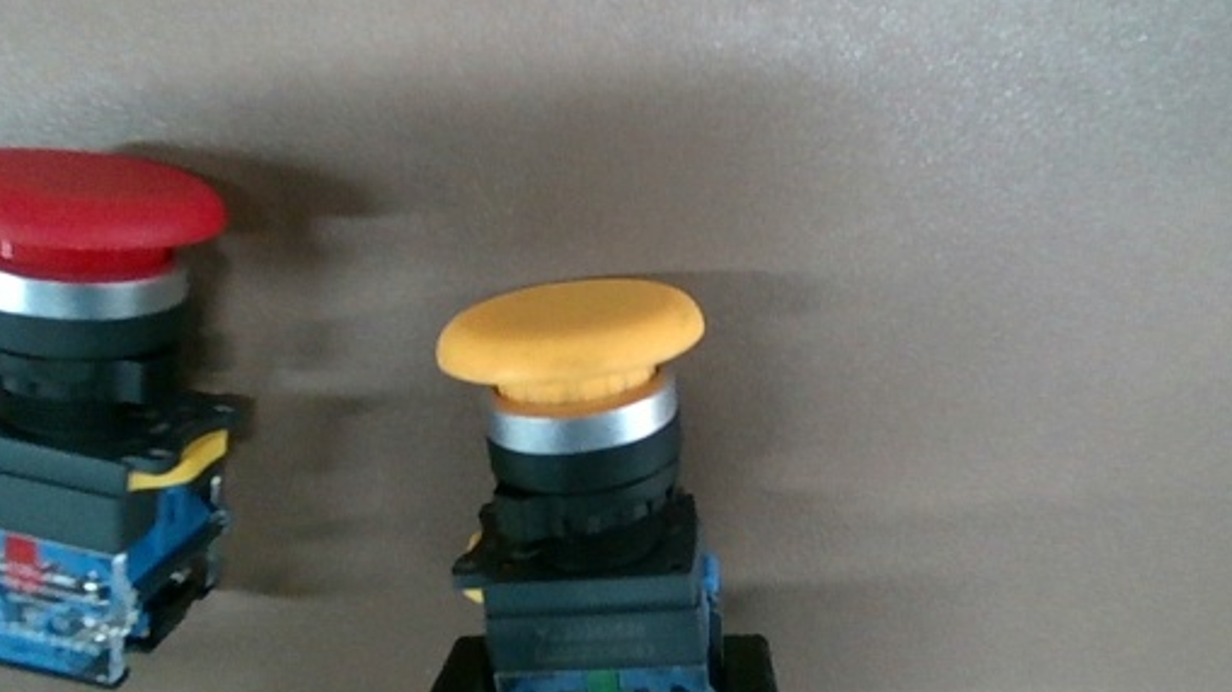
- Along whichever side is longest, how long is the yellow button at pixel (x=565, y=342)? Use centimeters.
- About 3.8 cm.
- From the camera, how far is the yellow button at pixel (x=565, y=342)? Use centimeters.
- About 12.8 cm.
